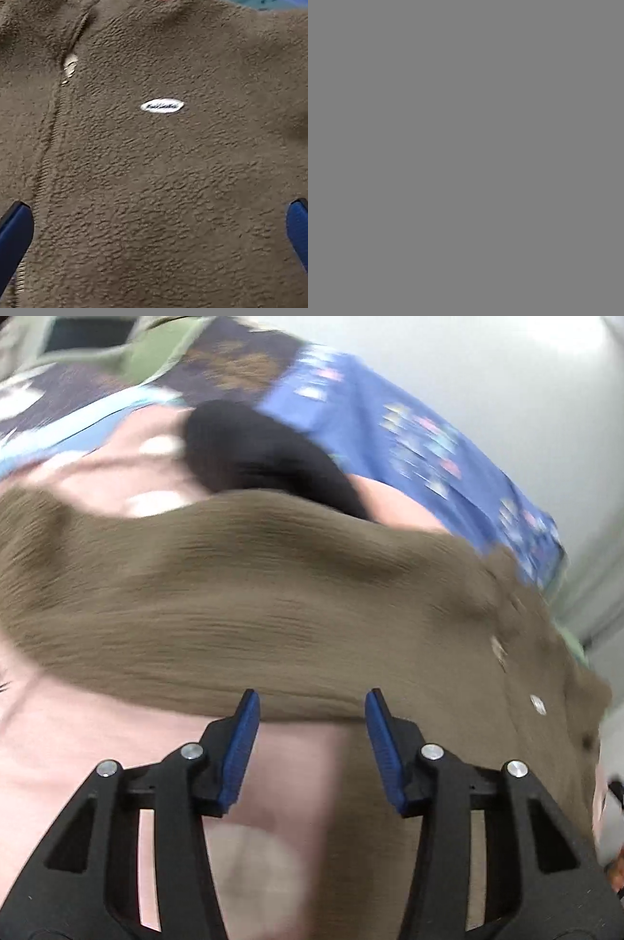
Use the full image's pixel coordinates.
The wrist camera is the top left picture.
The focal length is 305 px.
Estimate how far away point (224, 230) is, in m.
0.207
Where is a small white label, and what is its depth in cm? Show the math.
Pixel: (162, 106)
Edges: (140, 106), (183, 106)
Apparent span = 183 - 140 = 43 px
Physical span ~ 4.5 cm
Distance from the camera = focal length * physical span / apparent span = 305 * 4.5 / 43 = 31.9 cm
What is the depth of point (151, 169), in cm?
25.8
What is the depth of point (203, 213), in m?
0.218
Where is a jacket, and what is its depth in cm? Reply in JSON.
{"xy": [166, 141], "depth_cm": 28.6}
